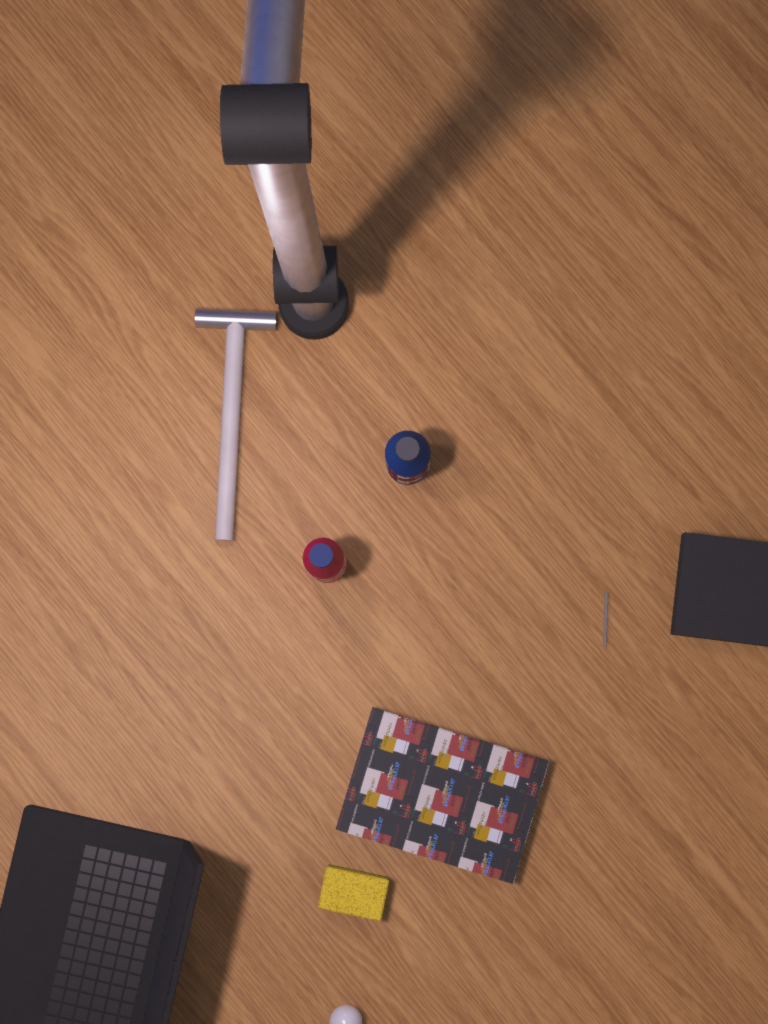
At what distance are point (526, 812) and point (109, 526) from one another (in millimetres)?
681

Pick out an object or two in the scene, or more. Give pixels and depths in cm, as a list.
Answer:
- book (442,795): 231.8 cm

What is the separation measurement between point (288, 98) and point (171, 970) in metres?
1.101

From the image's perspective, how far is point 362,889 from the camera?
7.569 feet

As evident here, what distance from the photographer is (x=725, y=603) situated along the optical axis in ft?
7.650

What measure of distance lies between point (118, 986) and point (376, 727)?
48.4cm

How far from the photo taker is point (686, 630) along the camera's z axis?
91.70 inches

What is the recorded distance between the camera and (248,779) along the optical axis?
2357 millimetres

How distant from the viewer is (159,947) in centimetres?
232.7

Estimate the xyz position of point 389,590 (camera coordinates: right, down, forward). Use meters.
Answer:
(0.007, 0.106, 2.377)

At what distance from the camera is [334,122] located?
7.995 ft

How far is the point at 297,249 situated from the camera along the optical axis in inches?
78.11

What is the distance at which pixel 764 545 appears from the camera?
2338 mm

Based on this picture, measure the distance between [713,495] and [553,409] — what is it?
24.6cm

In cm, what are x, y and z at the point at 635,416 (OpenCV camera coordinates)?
(34.3, -13.0, 239.3)
